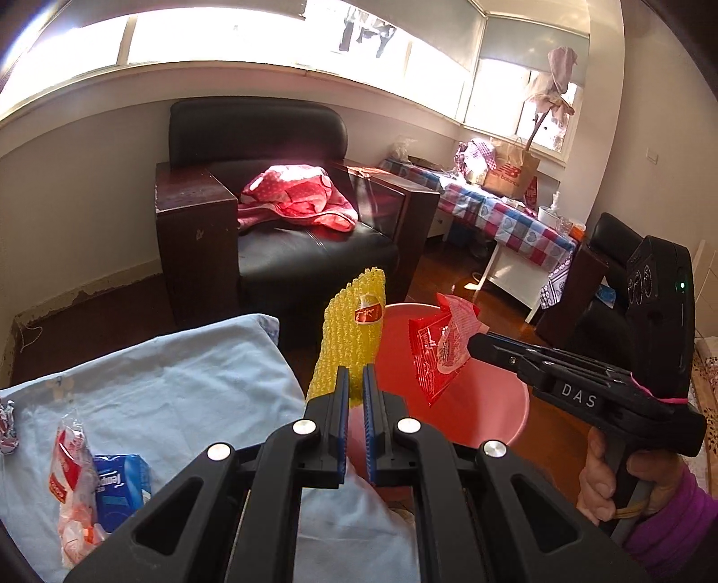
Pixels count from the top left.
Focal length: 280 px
Looking through the camera, the spot at column 515, row 239 is about 121.8 centimetres away.
Looking through the camera, the spot at column 298, row 175 is about 83.6 centimetres away.
The spot at column 169, row 115 sits 68.9 centimetres from the camera.
From the lens, the spot at column 247, row 301 is about 65.0 centimetres away.
In camera coordinates, the spot at column 557, row 278 has a depth of 107.4 centimetres.
Comparing the spot at column 403, row 448 with the spot at column 531, row 125, the object at greater depth is the spot at column 531, row 125.
